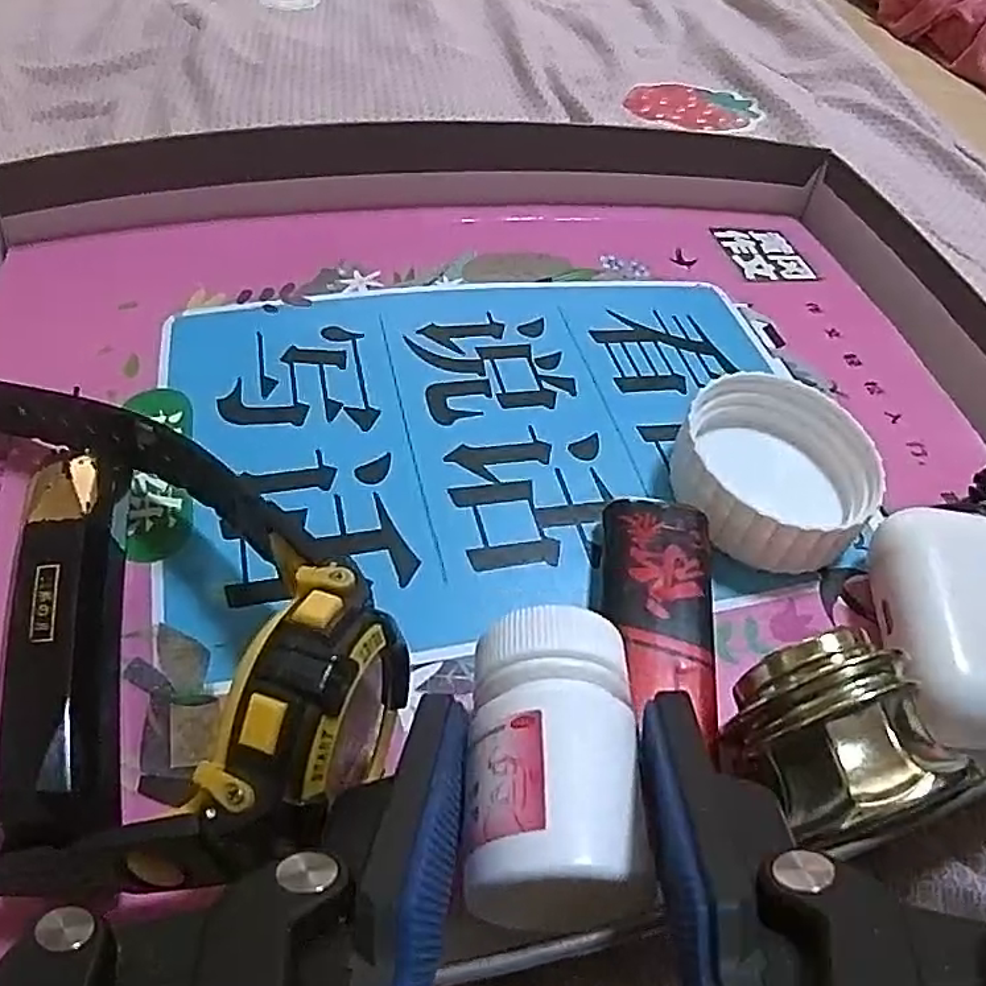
Query: After spinning the image half a turn, is the tape measure on the right-hand side? Return JSON.
Result: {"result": "yes"}
Query: From the viewpoint of someone looking back toward the camera, is the tape measure left of the small white pill bottle at pixel 552,749? Return JSON.
Result: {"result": "no"}
Query: If a finger tracing straight across the picture must touch the red tube before the brass fitting, does it start from the right or left? Return JSON.
Result: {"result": "left"}
Query: In a depth map from this camera where larger values mean farther, would the small white pill bottle at pixel 552,749 have a larger value than the red tube? Return JSON.
Result: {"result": "no"}
Query: Which edge should a side-to-side scan start from, left or right, if the brass fitting is meant to come ahead of the small white pill bottle at pixel 552,749? Return JSON.
Result: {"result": "right"}
Query: Suppose a half-photo thumbnail must include the part of the shallow tray at pixel 943,285. Which half, right or left, should it show? Return JSON.
Result: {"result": "right"}
